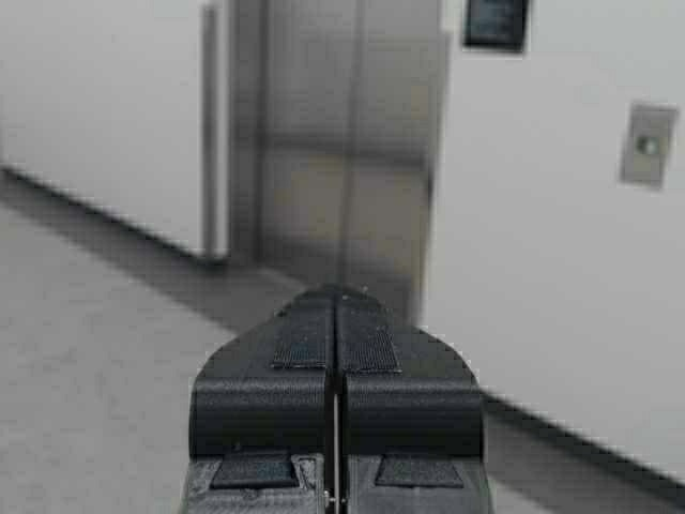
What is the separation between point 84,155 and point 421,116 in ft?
6.48

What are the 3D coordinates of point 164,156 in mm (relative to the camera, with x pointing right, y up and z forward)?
(-766, 504, 3035)

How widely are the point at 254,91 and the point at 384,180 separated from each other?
0.72 m

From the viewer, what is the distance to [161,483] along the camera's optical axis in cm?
181.3

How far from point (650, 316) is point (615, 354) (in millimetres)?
145

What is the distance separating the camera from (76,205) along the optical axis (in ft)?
12.07

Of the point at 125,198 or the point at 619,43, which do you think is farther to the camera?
the point at 125,198

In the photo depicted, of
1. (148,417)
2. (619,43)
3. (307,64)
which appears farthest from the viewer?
(307,64)

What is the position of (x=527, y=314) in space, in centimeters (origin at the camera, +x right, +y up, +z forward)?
(51.6, -11.0, 203.0)

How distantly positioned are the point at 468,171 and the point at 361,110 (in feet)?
1.68

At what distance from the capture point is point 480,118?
1.98m

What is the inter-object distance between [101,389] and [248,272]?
1.04m

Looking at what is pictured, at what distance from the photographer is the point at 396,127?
2.29 meters

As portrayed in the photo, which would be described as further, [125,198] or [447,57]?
[125,198]

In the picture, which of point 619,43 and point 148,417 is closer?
point 619,43

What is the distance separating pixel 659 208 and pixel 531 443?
0.78m

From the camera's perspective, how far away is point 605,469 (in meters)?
1.98

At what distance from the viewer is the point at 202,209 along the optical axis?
2.93 metres

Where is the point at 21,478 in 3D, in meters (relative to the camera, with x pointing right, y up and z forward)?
(-0.813, -0.510, 1.800)

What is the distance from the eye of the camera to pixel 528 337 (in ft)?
6.71

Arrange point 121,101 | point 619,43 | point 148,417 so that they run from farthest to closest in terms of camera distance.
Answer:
1. point 121,101
2. point 148,417
3. point 619,43

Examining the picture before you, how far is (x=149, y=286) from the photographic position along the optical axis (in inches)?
114.54

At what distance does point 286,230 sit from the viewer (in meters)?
2.90
